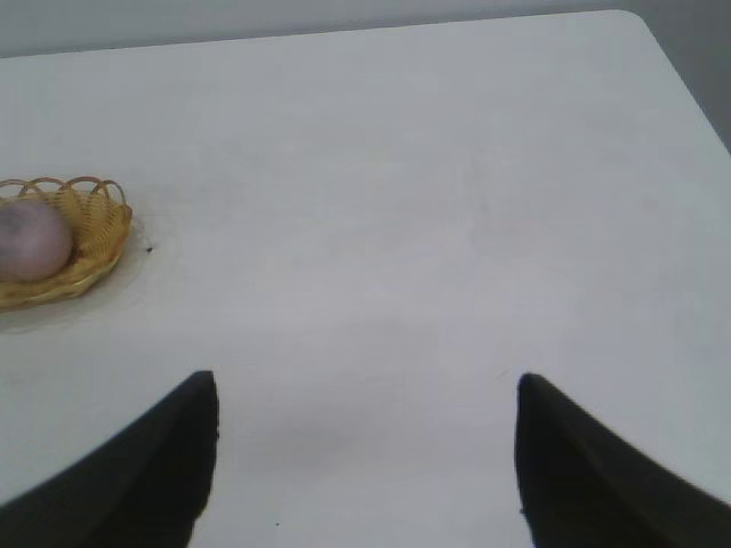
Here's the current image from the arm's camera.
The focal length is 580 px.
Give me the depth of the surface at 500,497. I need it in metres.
Around 0.326 metres.
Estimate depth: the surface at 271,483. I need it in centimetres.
33.9 centimetres or so.
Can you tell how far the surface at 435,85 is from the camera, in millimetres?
The surface at 435,85 sits about 588 millimetres away.
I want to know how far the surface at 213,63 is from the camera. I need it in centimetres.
64.4 centimetres or so.
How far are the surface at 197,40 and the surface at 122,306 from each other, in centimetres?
~39.7 centimetres
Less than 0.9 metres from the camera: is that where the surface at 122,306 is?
yes
